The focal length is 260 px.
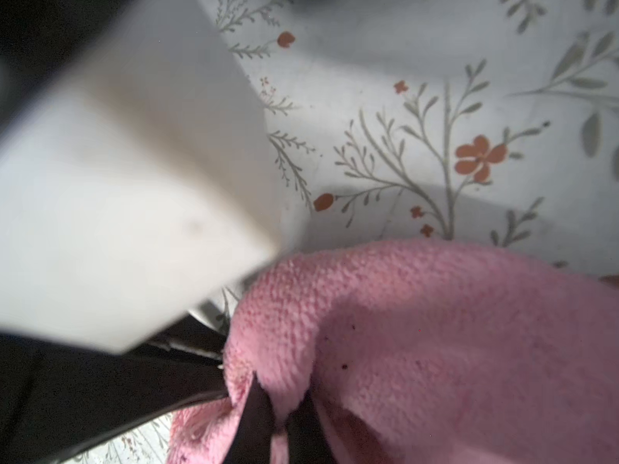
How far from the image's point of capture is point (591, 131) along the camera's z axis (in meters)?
0.080

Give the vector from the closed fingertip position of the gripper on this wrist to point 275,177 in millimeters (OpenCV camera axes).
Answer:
(-5, -71, 13)

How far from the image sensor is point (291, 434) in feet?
0.210

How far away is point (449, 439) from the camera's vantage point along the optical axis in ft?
0.295

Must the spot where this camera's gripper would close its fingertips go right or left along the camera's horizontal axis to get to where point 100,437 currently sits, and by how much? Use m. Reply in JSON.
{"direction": "left", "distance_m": 0.041}

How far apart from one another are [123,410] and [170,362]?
15 mm

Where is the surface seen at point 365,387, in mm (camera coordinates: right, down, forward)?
(18, 49, 92)

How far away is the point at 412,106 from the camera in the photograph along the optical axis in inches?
3.60

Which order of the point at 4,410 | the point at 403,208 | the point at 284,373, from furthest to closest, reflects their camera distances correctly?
the point at 403,208 > the point at 284,373 > the point at 4,410

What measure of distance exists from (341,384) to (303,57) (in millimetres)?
113

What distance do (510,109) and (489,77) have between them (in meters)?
0.011

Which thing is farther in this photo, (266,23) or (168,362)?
(266,23)

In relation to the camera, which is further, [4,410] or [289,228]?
[289,228]

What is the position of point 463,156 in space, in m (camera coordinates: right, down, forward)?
(0.049, -0.023, 0.089)

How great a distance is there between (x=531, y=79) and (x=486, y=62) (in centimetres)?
1.3

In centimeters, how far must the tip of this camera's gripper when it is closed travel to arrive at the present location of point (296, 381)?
2.5

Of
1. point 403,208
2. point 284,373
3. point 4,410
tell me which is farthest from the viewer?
point 403,208

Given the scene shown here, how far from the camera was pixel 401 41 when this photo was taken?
0.297 feet

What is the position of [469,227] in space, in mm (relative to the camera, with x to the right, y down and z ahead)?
(51, -1, 91)

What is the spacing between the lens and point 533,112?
0.083 m

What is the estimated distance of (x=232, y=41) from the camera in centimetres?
10.8

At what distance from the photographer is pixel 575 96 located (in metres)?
0.080

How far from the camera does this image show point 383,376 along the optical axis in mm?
90

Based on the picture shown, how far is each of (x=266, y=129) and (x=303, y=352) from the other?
0.081 m

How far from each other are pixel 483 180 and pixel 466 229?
0.050 feet

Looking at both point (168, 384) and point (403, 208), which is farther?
point (403, 208)
